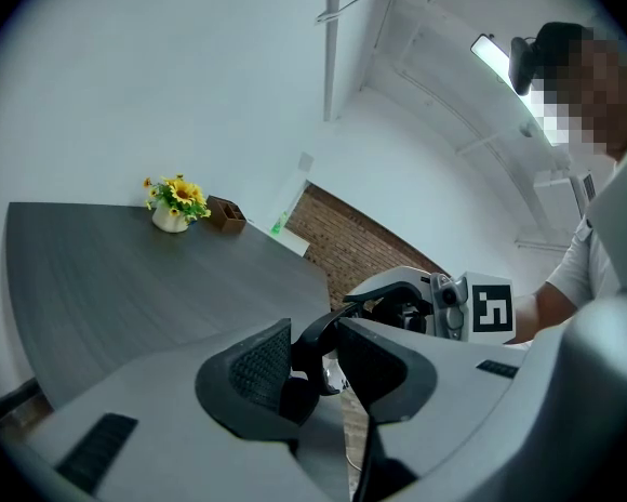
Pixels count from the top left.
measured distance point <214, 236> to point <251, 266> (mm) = 210
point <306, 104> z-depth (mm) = 972
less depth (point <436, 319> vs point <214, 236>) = point <436, 319>
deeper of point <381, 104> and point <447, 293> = point <381, 104>
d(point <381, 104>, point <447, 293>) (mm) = 2479
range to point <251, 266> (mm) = 589
